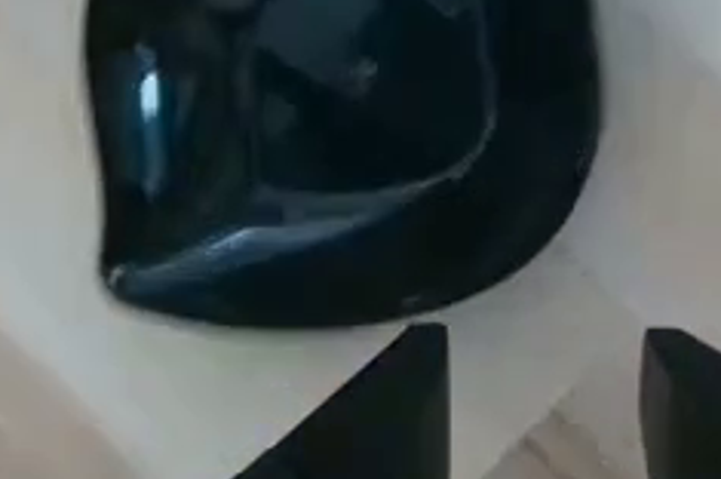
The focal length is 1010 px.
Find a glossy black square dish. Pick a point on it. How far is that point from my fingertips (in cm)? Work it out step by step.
Where the fingertips would meet: pixel (547, 370), depth ≈ 10.9 cm
Glossy black square dish: pixel (339, 41), depth ≈ 16.7 cm
Forward = object depth - fingertip depth = 16.7 - 10.9 = 5.8 cm
Right of the fingertips ≈ -2.9 cm
Down from the fingertips ≈ -4.5 cm
Straight-line distance = sqrt(forward^2 + right^2 + down^2) = sqrt(5.8^2 + (-2.9)^2 + (-4.5)^2) = 7.9 cm
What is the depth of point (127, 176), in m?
0.176
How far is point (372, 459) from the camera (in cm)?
7.4
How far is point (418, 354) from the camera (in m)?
0.098
